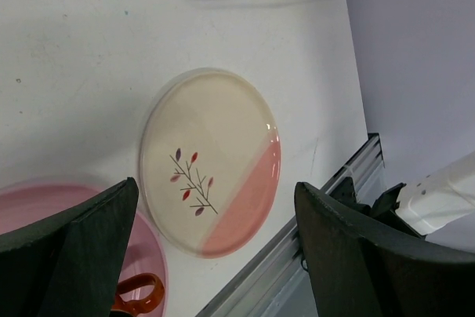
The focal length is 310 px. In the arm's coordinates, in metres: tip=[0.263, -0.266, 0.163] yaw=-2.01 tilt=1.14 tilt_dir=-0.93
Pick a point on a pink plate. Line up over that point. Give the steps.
Pink plate: at (14, 207)
Spot straight below the gripper: (90, 176)
Offset right in the image ≈ -0.056 m
Offset up in the image ≈ -0.021 m
Image right, in the arm's axes = (cos(yaw), sin(yaw)) = (cos(-2.01), sin(-2.01)) = (-0.425, -0.905)
Image up, in the arm's axes = (-sin(yaw), cos(yaw)) = (0.905, -0.425)
Move = offset right · image right + offset up · image up = -0.056 · (-0.425, -0.905) + (-0.021) · (0.905, -0.425) = (0.005, 0.060) m
New position = tip + move = (0.263, -0.266) + (0.005, 0.060) = (0.268, -0.206) m
Length of the move = √(0.005² + 0.060²) = 0.060 m
Lined up before moving (within 0.02 m)? 0.060 ≥ 0.02, so no
